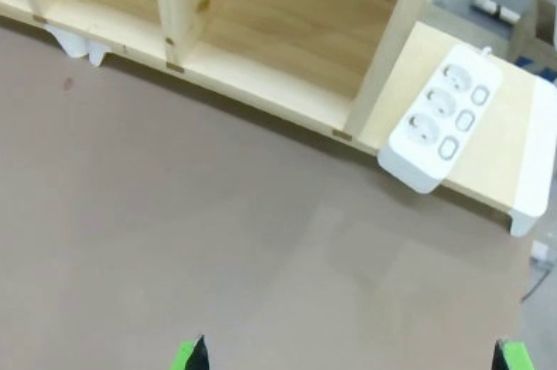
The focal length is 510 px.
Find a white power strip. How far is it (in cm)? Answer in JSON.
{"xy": [421, 150], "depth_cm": 49.2}
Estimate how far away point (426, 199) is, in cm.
58.3
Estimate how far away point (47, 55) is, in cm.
55.6
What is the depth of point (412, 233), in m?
0.56
